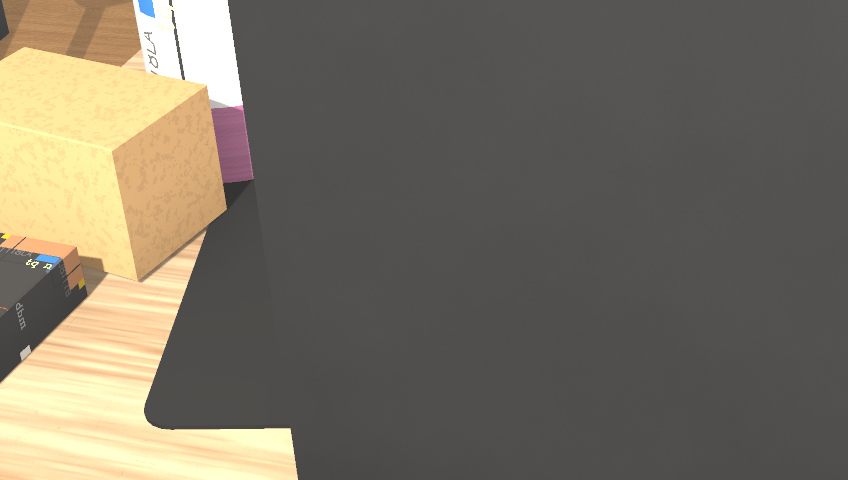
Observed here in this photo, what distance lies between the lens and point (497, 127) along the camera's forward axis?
1.339ft

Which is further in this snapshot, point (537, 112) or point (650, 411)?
point (650, 411)

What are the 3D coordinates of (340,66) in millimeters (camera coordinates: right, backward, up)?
(-23, -417, 49)

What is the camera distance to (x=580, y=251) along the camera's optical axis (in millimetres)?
419

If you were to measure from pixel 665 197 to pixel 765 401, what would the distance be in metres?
0.07

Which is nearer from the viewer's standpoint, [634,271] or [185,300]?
[634,271]

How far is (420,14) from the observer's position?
0.40m

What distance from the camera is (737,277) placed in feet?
1.32

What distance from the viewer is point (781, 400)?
1.376 feet

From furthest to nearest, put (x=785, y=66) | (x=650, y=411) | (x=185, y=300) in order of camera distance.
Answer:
(x=185, y=300), (x=650, y=411), (x=785, y=66)

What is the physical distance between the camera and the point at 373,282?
454 mm

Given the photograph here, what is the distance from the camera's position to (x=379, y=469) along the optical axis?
0.50 meters

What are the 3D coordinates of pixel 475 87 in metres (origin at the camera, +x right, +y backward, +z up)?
(0.014, -0.404, 0.041)

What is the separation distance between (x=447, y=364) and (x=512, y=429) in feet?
0.10

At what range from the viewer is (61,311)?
62.5 cm

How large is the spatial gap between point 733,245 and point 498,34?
8.4cm

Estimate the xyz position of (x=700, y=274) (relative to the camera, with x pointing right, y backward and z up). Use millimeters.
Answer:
(76, -408, -9)

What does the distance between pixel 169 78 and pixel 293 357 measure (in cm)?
22.3

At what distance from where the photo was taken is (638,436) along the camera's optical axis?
0.45m

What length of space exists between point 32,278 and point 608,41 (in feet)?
1.03

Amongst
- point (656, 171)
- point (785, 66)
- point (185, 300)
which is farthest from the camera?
point (185, 300)

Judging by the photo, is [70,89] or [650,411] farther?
[70,89]
